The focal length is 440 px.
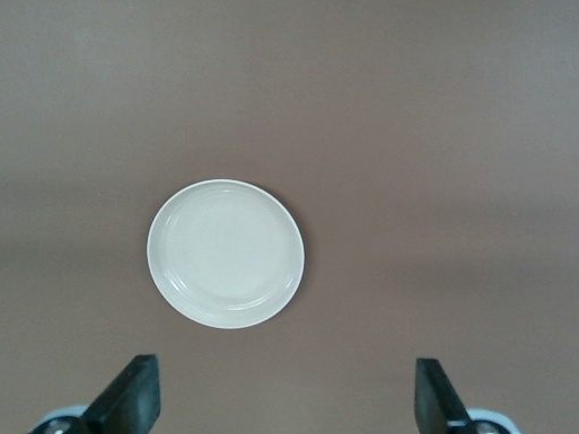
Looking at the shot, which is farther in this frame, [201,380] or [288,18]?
[201,380]

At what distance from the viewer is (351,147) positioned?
21.21 inches

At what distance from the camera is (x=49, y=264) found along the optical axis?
0.608 metres

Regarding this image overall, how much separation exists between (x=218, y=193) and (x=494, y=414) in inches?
19.79

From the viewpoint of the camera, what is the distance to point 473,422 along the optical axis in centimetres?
10.8

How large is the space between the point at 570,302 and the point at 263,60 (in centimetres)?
51.5

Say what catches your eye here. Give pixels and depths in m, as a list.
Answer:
- beige plate [225,254]: 0.581 m

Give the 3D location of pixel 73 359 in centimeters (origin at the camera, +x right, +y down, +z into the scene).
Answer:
(-30.5, 20.1, 64.1)

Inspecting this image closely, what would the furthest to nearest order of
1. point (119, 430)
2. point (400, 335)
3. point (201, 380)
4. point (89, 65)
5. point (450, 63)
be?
1. point (201, 380)
2. point (400, 335)
3. point (89, 65)
4. point (450, 63)
5. point (119, 430)

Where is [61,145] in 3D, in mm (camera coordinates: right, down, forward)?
(-286, -90, 566)

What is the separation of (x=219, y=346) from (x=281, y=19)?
1.432 feet

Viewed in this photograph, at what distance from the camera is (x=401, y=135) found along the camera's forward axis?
531mm

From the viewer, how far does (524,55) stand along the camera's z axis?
1.629 ft

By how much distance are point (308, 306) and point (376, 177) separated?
196 millimetres

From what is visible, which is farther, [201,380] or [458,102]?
[201,380]

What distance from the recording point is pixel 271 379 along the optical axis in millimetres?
627

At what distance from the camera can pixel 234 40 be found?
1.701 feet

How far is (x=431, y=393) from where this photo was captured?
123 mm
